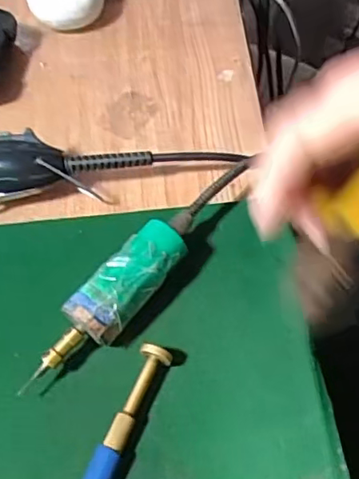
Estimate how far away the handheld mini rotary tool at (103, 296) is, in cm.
28.1
